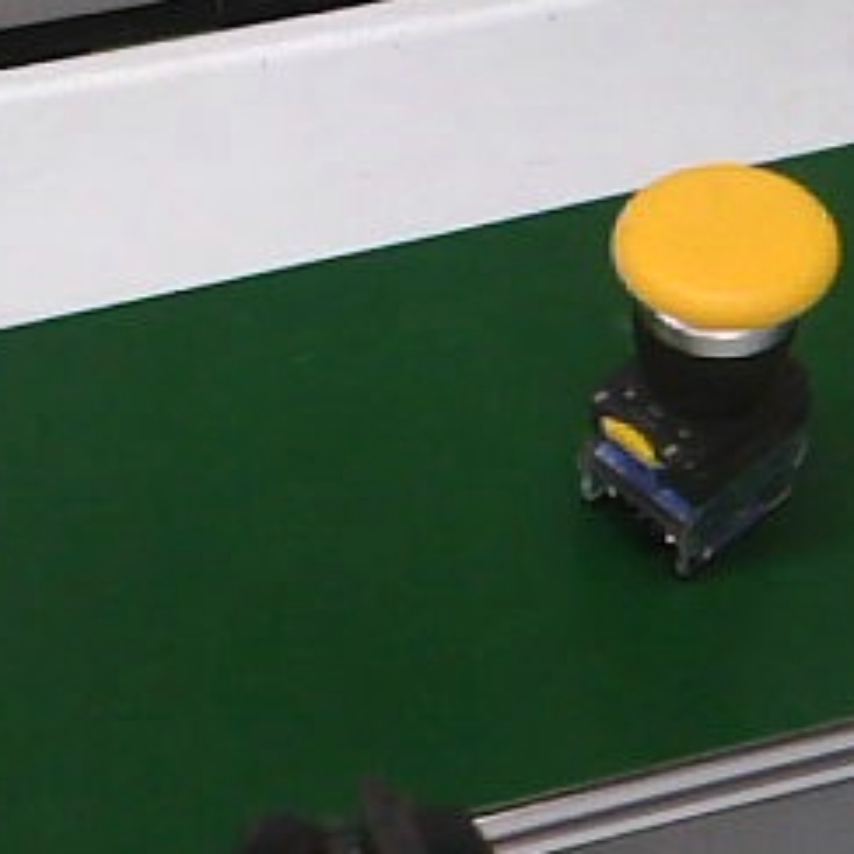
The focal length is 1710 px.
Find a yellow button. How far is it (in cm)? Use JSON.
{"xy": [719, 243], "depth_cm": 29.0}
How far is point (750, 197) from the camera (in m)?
0.294
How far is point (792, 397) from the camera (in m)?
0.320
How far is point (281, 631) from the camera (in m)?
0.340
